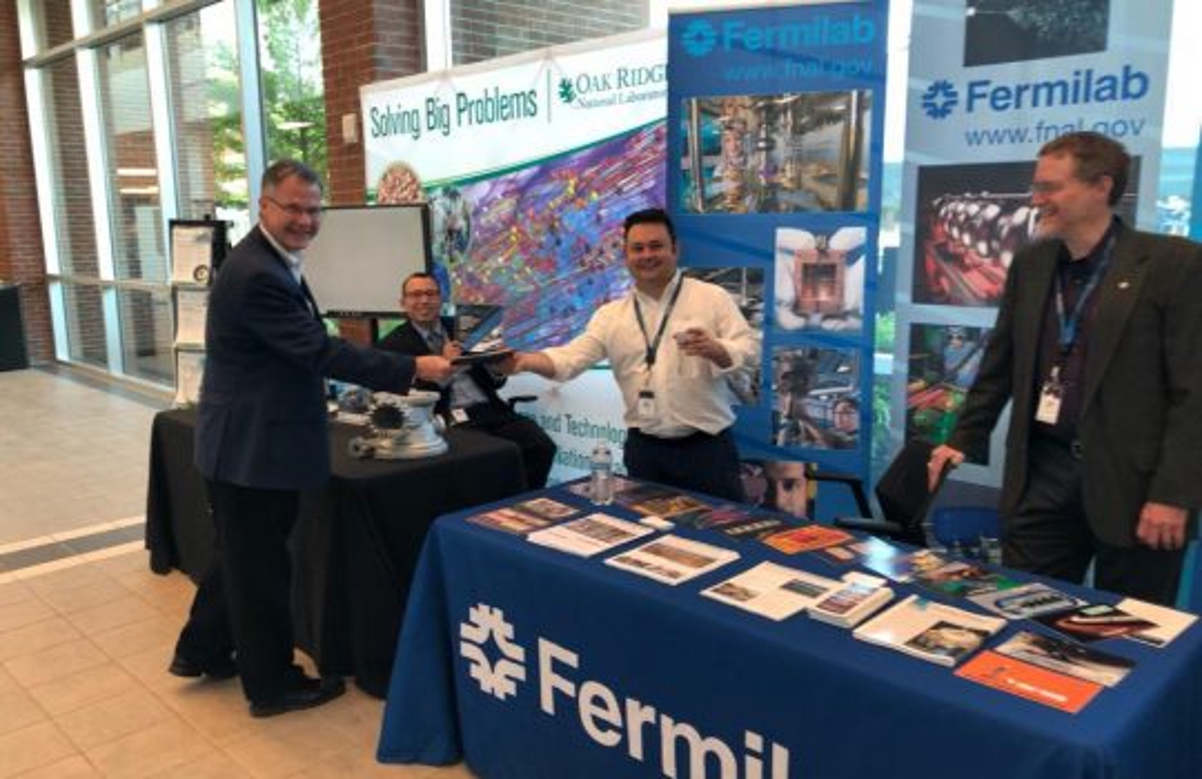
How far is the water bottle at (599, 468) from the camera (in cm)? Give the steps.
Edge pixels: (604, 440), (600, 504)
Real span ≈ 17.1 cm
Span in pixels = √((604 − 600)² + (504 − 440)²) = 64 px
Focal length ≈ 910 px
Distance = focal length × real span / span in pixels = 910 × 17.1 / 64 = 243.1 cm
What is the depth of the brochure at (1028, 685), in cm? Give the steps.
Edge pixels: (965, 661), (1091, 700)
Real span ≈ 20.8 cm
Span in pixels = √((1091 − 965)² + (700 − 661)²) = 132 px
Distance = focal length × real span / span in pixels = 910 × 20.8 / 132 = 143.4 cm
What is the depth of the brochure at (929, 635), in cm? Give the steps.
Edge pixels: (852, 635), (1005, 621)
Real span ≈ 27.1 cm
Span in pixels = √((1005 − 852)² + (635 − 621)²) = 154 px
Distance = focal length × real span / span in pixels = 910 × 27.1 / 154 = 160.1 cm
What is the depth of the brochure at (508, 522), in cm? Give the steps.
Edge pixels: (468, 518), (549, 525)
Real span ≈ 20.0 cm
Span in pixels = √((549 − 468)² + (525 − 518)²) = 81 px
Distance = focal length × real span / span in pixels = 910 × 20.0 / 81 = 224.7 cm
